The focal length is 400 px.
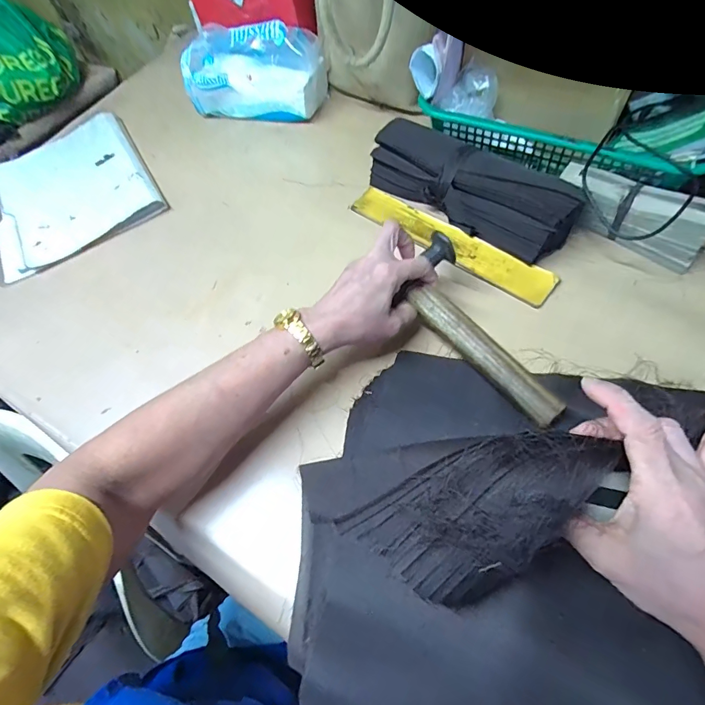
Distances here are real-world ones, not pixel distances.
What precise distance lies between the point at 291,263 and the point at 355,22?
34.5 cm

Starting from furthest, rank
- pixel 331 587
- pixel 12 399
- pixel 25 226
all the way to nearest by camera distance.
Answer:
pixel 25 226, pixel 12 399, pixel 331 587

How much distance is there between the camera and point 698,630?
0.22 meters

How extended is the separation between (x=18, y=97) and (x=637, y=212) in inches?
44.48

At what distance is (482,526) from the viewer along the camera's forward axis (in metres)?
0.25

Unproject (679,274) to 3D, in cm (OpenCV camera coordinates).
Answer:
(35.9, -8.6, 43.6)

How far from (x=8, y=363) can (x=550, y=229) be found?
0.67 m

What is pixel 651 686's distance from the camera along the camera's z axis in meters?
0.24

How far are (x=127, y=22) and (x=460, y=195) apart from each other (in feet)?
3.95

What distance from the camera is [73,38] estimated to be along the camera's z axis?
1.15 m

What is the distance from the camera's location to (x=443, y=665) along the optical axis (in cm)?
26.3

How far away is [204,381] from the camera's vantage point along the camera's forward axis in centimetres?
32.2

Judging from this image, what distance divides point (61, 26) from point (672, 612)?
67.32 inches

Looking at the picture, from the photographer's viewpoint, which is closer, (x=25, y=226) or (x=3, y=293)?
(x=3, y=293)

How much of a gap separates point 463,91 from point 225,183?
35.4cm

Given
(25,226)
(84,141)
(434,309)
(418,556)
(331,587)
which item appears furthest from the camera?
(84,141)

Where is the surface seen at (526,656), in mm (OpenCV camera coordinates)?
(114, 199, 260)

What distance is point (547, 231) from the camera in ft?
1.39

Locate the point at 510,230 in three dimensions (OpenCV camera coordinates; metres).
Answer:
(0.180, -0.139, 0.451)

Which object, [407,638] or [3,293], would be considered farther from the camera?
[3,293]

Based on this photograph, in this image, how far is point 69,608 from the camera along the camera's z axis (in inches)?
8.12

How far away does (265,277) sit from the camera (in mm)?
491
